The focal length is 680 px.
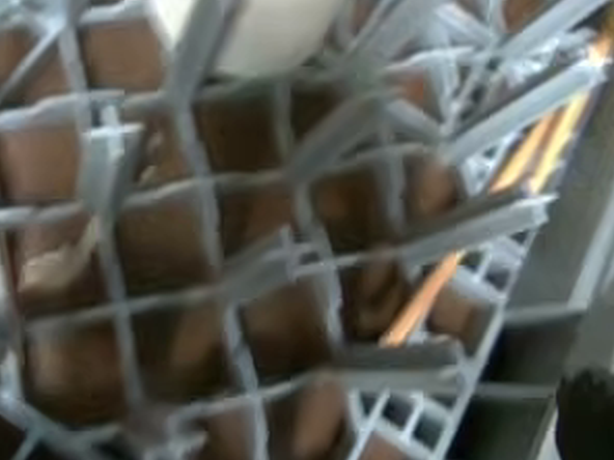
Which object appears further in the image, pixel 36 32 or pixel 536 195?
pixel 36 32

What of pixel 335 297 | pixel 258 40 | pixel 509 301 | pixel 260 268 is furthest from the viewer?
pixel 509 301

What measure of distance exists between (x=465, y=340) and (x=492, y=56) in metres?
0.122

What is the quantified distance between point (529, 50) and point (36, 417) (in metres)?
0.238

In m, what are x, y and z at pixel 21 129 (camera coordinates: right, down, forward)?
(-0.106, -0.037, 0.238)

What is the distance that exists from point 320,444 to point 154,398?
64 mm

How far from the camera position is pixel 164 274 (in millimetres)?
244

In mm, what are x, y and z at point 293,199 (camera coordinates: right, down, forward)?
(-6, -12, 262)

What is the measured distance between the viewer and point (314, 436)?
255 mm

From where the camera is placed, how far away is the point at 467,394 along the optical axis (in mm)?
261

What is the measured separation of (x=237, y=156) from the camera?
0.864 ft

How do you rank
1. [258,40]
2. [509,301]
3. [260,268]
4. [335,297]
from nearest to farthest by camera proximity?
[260,268] < [258,40] < [335,297] < [509,301]

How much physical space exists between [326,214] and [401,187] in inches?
1.43

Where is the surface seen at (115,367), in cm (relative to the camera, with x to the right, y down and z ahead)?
(-6.7, 4.8, 23.3)

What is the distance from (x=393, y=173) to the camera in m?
0.273

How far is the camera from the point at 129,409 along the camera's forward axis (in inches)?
9.11

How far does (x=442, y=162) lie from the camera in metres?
0.292

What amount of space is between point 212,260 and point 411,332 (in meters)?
0.078

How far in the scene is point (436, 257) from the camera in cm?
24.8

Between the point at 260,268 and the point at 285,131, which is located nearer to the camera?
the point at 260,268

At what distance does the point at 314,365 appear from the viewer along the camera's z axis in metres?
0.253

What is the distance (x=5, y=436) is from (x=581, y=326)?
19.1 centimetres

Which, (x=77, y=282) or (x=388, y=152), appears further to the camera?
(x=388, y=152)
